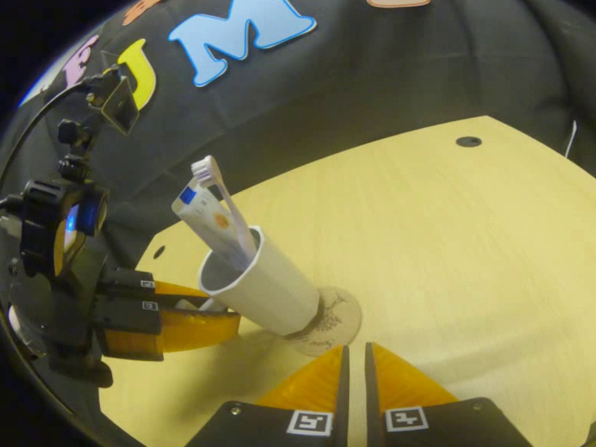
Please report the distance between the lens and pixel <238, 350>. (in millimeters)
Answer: 288mm
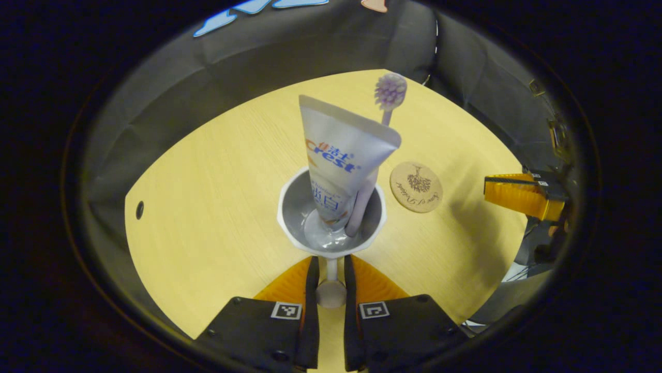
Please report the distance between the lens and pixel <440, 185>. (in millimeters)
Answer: 235mm
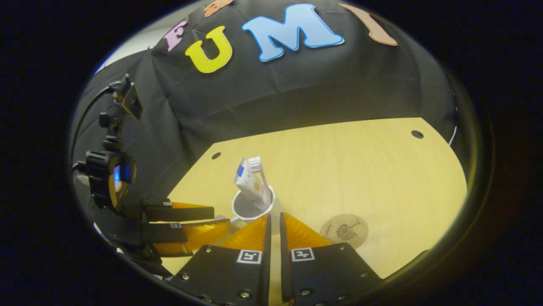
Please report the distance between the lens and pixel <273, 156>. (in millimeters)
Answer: 482mm
